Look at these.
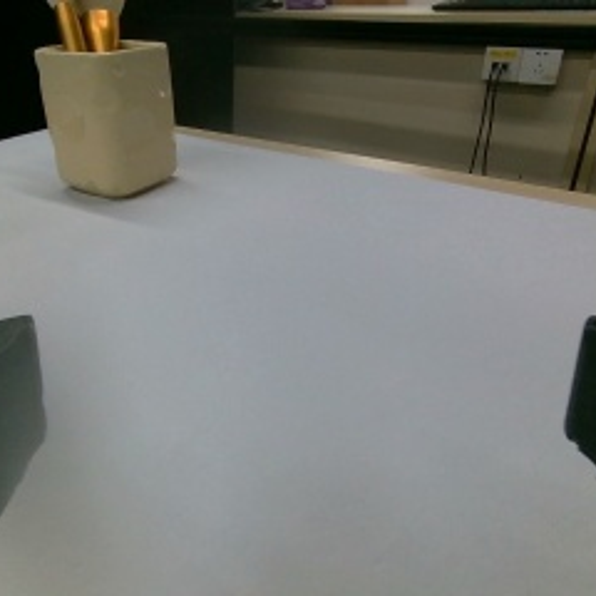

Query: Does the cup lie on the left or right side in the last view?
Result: Left.
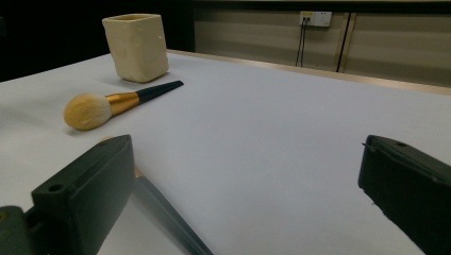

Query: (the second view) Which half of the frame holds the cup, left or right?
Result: Left.
